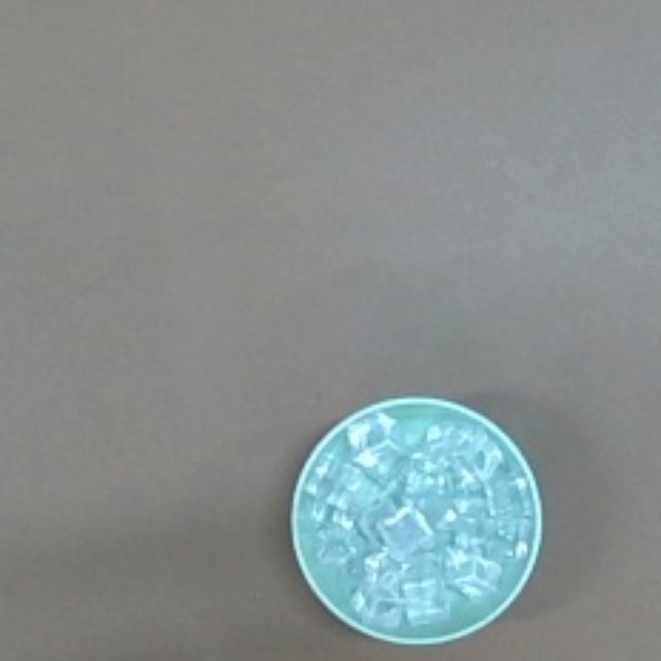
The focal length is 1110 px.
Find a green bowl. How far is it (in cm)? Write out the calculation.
Location: (417, 497)
Opposite edges: (292, 519), (542, 519)
Apparent size = 542 - 292 = 250 px
Actual size ≈ 13.6 cm
Depth = focal length · actual size / apparent size = 1110 · 13.6 / 250 = 60.4 cm
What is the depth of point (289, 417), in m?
0.64
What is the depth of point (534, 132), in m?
0.62
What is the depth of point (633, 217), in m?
0.62
